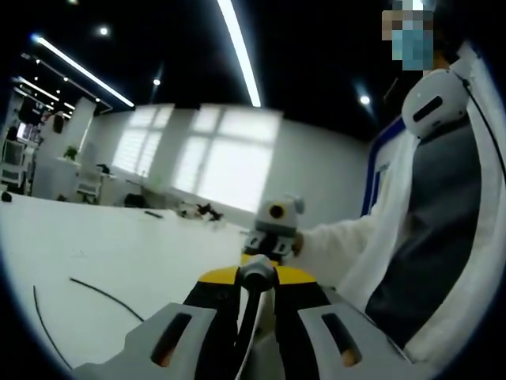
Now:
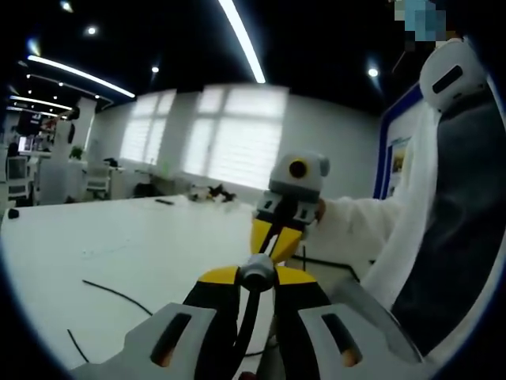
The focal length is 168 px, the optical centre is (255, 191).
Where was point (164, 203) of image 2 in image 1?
[153, 215]
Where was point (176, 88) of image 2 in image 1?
[174, 103]
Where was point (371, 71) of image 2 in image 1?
[363, 99]
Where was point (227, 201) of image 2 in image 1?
[214, 220]
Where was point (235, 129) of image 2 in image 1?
[227, 150]
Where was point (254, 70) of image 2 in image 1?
[250, 93]
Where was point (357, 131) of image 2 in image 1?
[347, 157]
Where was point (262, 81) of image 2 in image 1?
[258, 104]
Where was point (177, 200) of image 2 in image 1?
[166, 214]
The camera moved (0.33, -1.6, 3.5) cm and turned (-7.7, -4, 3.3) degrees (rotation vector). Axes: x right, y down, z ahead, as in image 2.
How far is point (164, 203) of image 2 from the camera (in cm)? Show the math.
In image 1: (153, 215)
Lens distortion: too large to triangulate
Estimated depth: about 125.6 cm
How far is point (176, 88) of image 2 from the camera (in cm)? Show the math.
In image 1: (174, 103)
Lens distortion: too large to triangulate
Estimated depth: about 275.2 cm
